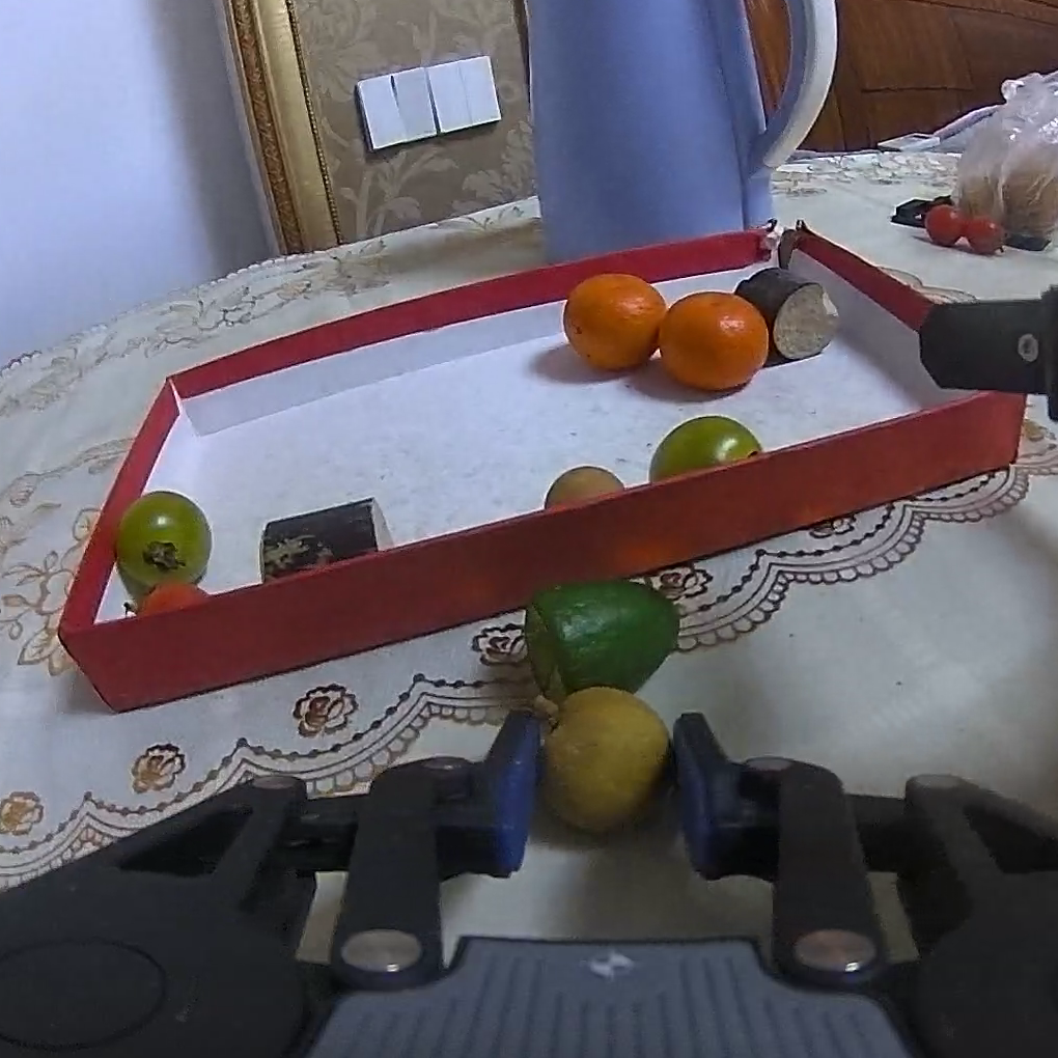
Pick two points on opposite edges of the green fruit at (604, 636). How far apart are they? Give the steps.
Physical size: about 3.7 cm
Edge pixels: (527, 646), (678, 628)
Size in the image = sqrt((678 - 527)^2 + (646 - 628)^2) = 152 px
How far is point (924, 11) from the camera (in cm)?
108.5
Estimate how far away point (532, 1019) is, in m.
0.054
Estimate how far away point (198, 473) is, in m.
0.305
